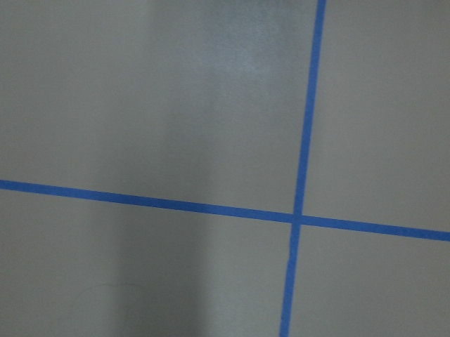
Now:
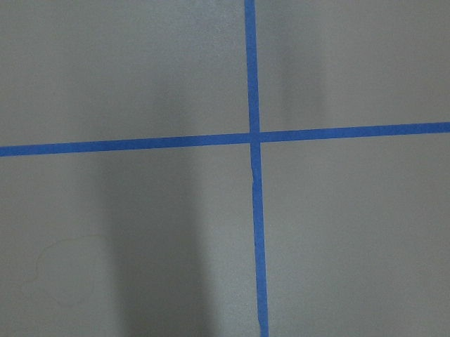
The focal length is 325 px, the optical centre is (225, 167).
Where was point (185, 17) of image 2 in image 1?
[253, 106]
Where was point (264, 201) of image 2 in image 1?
[295, 279]
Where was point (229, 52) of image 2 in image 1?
[286, 141]
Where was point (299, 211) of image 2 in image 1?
[327, 293]
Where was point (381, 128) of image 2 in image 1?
[408, 230]
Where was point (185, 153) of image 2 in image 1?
[232, 222]
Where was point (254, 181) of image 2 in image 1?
[289, 258]
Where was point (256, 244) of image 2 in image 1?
[282, 318]
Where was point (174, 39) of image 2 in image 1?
[240, 122]
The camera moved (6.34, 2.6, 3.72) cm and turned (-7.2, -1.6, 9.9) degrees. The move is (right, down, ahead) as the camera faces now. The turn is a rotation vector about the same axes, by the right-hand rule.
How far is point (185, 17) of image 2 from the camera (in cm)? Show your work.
Match in image 1: (253, 106)
Lens distortion: small
With the camera's turn undone = (253, 106) rotated by (7.2, 1.6, -9.9) degrees = (248, 58)
Shift in x = 248 - 185 = 63 px
Pixels from centre = 248 - 225 = 23 px
Depth = (focal length * move right - pixels from centre * move ahead) / shift = (325 * 6.34 - 23 * 3.72) / 63 = (2060.5 - 85.56) / 63 = 1974.94 / 63 = 31.3 cm
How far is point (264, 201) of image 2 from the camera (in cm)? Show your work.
Match in image 1: (295, 279)
Lens distortion: small
With the camera's turn undone = (295, 279) rotated by (7.2, 1.6, -9.9) degrees = (316, 222)
Shift in x = 316 - 264 = 52 px
Pixels from centre = 316 - 225 = 91 px
Depth = (focal length * move right - pixels from centre * move ahead) / shift = (325 * 6.34 - 91 * 3.72) / 52 = (2060.5 - 338.52) / 52 = 1721.98 / 52 = 33.1 cm
